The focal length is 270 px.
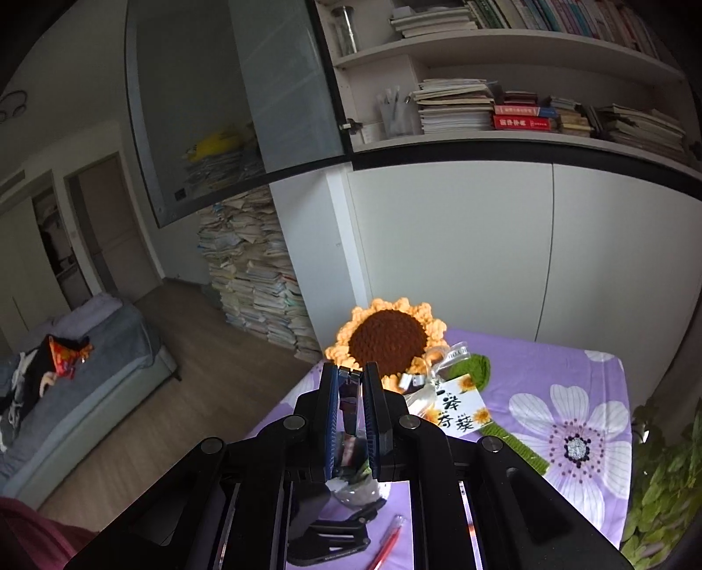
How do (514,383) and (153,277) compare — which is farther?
(153,277)

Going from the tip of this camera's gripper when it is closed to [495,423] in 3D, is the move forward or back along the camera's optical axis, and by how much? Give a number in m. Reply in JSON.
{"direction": "forward", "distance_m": 0.164}

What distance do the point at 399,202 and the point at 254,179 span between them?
358 mm

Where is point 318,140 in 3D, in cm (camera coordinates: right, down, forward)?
(-7.4, -38.5, 57.3)

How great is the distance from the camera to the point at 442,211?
0.596 m

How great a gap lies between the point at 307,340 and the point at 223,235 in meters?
0.676

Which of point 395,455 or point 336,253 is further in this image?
point 336,253

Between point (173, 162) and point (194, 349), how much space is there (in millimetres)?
1551

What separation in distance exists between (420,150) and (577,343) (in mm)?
659

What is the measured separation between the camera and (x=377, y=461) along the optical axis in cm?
7.0

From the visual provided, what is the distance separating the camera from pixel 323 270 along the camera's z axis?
0.833 m

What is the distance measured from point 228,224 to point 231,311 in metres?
0.662

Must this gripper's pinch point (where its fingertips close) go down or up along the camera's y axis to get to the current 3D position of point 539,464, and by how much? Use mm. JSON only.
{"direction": "down", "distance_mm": 167}

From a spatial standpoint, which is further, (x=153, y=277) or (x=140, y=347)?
(x=153, y=277)

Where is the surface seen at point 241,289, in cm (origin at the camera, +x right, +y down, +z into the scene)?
(-58.9, -5.6, 140.5)

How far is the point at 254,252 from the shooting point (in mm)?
1163

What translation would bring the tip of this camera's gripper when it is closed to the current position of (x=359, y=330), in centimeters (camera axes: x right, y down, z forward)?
(1.8, 1.6, 33.1)

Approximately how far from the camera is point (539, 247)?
0.502 m

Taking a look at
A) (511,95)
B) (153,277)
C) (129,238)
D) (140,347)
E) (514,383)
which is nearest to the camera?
(514,383)

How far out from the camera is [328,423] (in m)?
0.082

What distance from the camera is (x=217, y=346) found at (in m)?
1.562

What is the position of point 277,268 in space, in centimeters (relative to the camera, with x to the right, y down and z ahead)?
(-30.2, -13.3, 112.1)

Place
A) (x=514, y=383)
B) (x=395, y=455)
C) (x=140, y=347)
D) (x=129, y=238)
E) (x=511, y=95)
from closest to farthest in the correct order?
(x=395, y=455), (x=514, y=383), (x=511, y=95), (x=140, y=347), (x=129, y=238)

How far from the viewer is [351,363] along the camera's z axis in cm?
43.1

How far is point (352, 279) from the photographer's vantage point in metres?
0.797

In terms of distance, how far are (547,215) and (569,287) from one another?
0.192 m

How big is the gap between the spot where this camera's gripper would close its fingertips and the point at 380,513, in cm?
25.5
